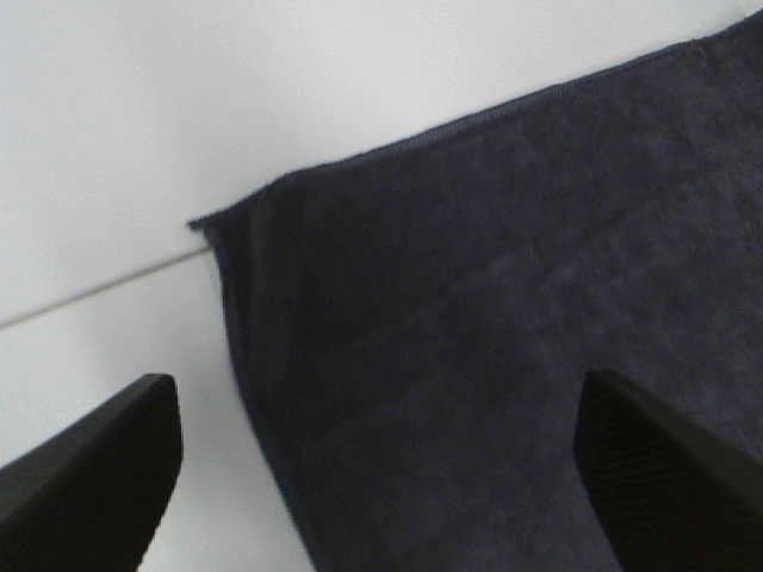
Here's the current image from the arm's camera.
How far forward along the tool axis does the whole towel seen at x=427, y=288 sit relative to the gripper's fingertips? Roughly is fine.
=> approximately 13 cm
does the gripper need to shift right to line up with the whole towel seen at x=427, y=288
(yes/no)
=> yes
